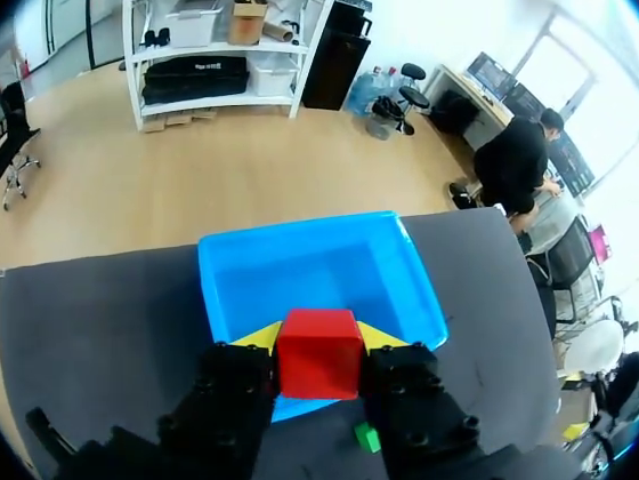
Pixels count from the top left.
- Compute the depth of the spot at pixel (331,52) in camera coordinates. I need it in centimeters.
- about 125.1 centimeters
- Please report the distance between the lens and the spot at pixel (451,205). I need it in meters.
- about 1.672 meters
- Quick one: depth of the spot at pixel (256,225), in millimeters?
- about 1110 millimeters
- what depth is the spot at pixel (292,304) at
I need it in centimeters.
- about 26.2 centimeters
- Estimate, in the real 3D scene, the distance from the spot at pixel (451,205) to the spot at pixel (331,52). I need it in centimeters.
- about 143.8 centimeters
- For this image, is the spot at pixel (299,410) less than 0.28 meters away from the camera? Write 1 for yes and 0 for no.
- 1
